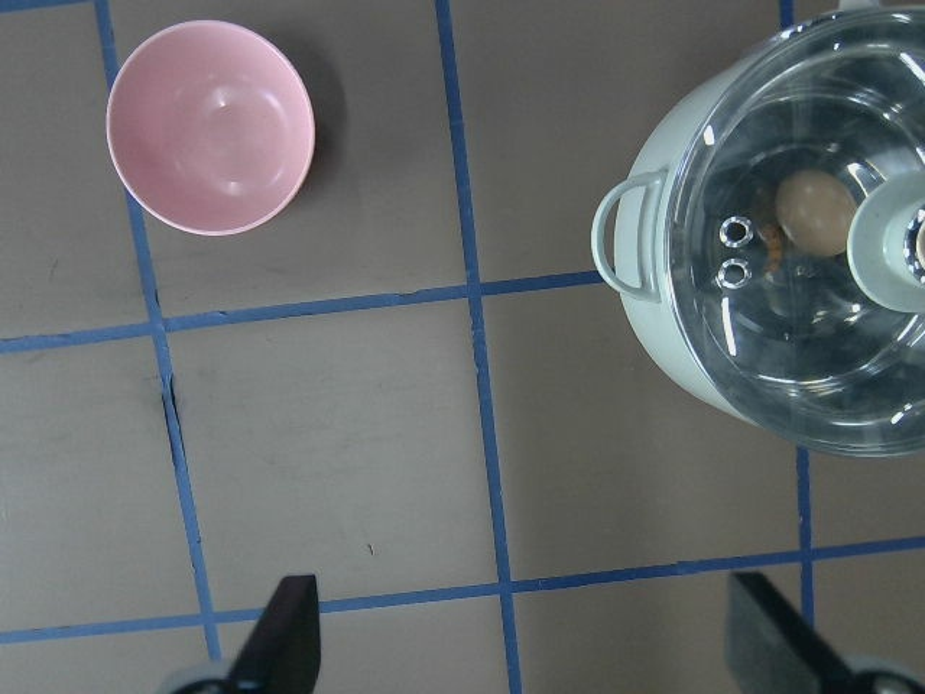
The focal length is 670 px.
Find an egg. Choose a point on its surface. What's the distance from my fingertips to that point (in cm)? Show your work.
Where the fingertips would meet: at (518, 589), depth ≈ 16.0 cm
Egg: at (814, 206), depth ≈ 41.3 cm
Ahead = object depth − fingertip depth = 41.3 − 16.0 = 25.3 cm
Right of the fingertips ≈ 20.2 cm
Down from the fingertips ≈ -14.5 cm
Total distance = √(ahead² + right² + down²) = √(25.3² + 20.2² + (-14.5)²) = 35.5 cm
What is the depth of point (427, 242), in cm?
49.6
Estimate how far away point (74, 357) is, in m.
0.51
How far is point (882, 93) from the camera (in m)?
0.40
